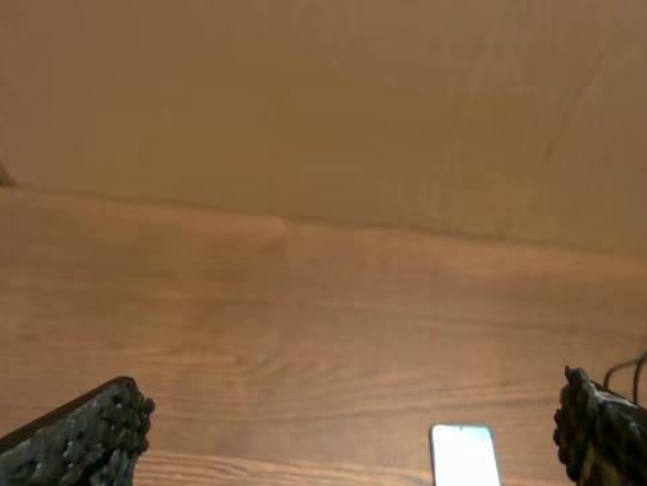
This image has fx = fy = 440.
What is the depth value of the surface at x=379, y=319? Use inches. Format: JSON
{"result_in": 24.5}
Need depth of the surface at x=569, y=92 from the camera. Use inches. Format: JSON
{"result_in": 20.8}
How much is the distance from the surface at x=55, y=46 to the surface at x=499, y=288? Use inches. Format: JSON
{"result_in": 27.0}
Along the viewing direction, how far away is the surface at x=55, y=46? Use inches. Format: JSON
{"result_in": 22.0}
What's the distance from my viewpoint to the surface at x=35, y=29? Use inches. Format: JSON
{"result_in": 21.4}
How long would a straight line from the surface at x=569, y=92 to the surface at x=35, y=29 be? Use inches. Format: JSON
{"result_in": 25.8}
Any idea how far the surface at x=444, y=328 is from the surface at x=379, y=319? Use inches. Format: JSON
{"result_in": 3.7}
Give me the depth of the surface at x=46, y=250. Use inches. Format: JSON
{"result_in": 26.4}
